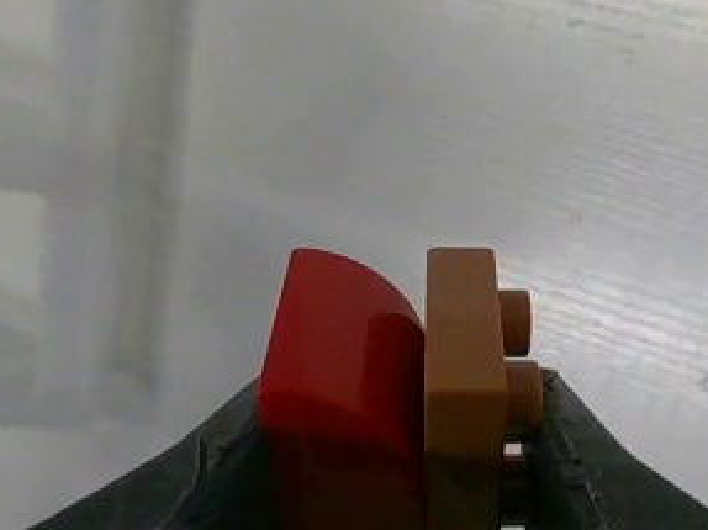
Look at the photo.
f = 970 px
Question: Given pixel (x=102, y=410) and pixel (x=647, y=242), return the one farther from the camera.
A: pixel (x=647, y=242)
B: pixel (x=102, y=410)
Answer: B

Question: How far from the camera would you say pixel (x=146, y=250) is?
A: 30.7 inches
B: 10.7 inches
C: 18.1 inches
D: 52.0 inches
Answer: C

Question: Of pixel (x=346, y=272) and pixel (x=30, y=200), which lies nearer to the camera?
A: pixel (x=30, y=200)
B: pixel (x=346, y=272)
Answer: B

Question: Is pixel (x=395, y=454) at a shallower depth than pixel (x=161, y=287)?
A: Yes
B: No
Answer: A

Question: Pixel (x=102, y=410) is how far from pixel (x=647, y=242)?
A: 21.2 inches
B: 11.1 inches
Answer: B

